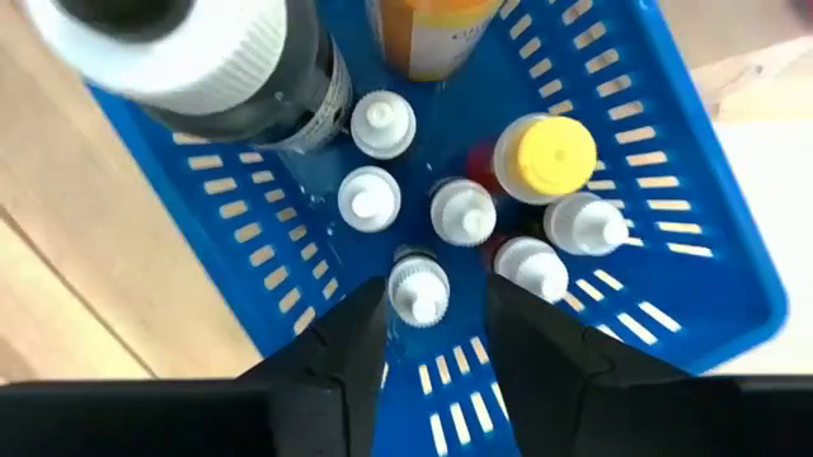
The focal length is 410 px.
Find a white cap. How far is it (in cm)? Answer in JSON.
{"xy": [369, 189], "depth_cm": 10.4}
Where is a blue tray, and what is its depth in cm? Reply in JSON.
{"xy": [577, 59], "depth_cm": 11.1}
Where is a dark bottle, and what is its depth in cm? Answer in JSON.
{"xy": [230, 67], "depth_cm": 5.2}
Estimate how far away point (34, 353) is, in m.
0.154
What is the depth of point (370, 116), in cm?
9.9
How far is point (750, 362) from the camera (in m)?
0.158
